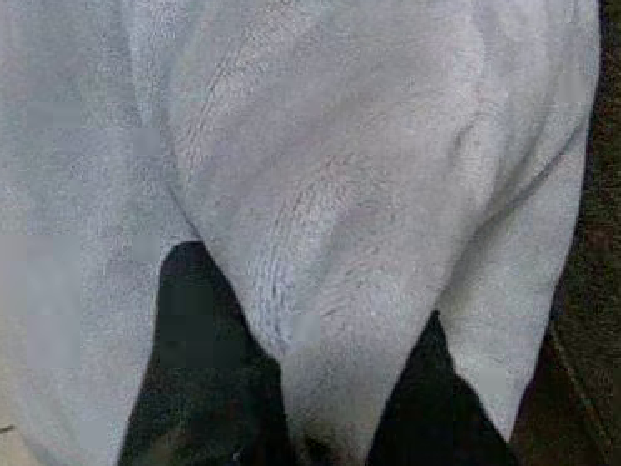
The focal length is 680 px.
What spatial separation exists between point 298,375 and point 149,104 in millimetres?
52

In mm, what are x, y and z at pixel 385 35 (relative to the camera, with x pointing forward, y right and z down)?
(76, 8, -22)

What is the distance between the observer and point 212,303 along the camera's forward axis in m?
0.072

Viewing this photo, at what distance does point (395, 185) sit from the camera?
64 mm

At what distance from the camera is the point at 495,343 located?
123mm

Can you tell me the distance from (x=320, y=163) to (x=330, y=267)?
0.44 inches

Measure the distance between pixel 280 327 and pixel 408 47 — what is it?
1.35 inches

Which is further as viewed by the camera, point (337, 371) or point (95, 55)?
point (95, 55)

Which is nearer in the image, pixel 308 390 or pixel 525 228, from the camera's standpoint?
pixel 308 390

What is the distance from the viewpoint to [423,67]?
7.3 centimetres

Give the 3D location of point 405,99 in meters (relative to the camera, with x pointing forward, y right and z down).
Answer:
(0.070, 0.010, -0.014)

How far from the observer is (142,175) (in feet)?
0.358

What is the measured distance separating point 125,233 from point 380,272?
0.211 feet

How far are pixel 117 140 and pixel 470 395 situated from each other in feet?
0.247

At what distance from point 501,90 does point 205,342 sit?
0.043 metres

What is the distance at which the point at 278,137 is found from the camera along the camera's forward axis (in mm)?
72

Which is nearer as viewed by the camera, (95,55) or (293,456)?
(293,456)

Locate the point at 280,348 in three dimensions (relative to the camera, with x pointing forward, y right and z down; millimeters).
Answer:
(61, -3, 10)

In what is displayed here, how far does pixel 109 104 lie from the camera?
11.3cm

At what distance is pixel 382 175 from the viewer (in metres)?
0.065

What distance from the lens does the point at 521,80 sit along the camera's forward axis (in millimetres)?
84
